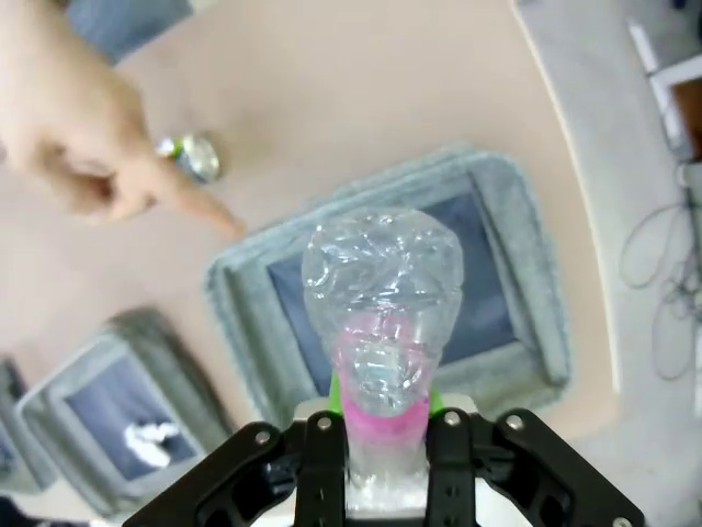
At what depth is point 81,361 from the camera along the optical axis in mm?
420

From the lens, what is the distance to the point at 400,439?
0.104 m

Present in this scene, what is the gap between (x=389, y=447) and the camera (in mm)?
104

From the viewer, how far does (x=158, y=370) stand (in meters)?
0.366

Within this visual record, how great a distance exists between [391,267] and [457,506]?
61 mm

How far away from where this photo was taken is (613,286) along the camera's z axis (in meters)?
1.156

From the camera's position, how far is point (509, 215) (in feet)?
0.975

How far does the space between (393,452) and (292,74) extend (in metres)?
0.350

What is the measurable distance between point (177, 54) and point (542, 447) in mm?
449

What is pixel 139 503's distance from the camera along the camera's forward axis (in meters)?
0.458

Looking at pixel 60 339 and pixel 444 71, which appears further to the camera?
pixel 60 339

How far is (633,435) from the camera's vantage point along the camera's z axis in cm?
126.5

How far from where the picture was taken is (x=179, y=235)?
0.389 metres

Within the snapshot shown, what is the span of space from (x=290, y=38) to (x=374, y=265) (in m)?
0.335

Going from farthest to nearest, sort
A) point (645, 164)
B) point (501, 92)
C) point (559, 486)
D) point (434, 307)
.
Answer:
point (645, 164) → point (501, 92) → point (434, 307) → point (559, 486)

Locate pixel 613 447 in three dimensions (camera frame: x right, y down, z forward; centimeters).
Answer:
(105.7, 71.2, 128.2)

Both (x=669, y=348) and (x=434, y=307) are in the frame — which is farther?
(x=669, y=348)

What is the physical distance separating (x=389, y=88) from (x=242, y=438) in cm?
33.3

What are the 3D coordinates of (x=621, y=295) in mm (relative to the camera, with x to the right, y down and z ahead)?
(913, 79, 1158)

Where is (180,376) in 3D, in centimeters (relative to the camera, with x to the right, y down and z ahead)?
(-18.7, 11.0, 39.2)

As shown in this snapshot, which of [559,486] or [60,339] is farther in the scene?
[60,339]

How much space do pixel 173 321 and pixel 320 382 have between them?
17.5cm

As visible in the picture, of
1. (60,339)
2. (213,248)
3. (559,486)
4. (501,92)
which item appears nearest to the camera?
(559,486)
